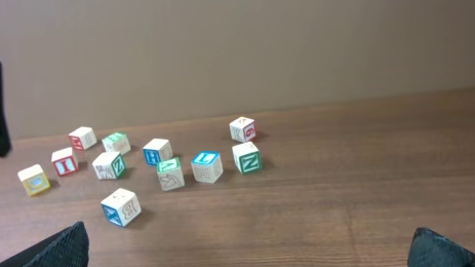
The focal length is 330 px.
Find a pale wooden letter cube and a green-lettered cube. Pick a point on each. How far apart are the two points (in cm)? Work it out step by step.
Pale wooden letter cube: at (121, 205), depth: about 38.5 cm
Green-lettered cube: at (246, 152), depth: about 45.0 cm
Gap across the image: about 15.5 cm
Depth gap = 45.0 - 38.5 = 6.5 cm
Total distance = sqrt(gap across the image^2 + depth gap^2) = sqrt(15.5^2 + 6.5^2) = 16.8 cm
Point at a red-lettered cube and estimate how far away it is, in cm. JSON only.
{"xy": [64, 158], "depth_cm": 51.8}
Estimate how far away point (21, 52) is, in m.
0.61
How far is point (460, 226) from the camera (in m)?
0.32
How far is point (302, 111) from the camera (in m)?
0.61
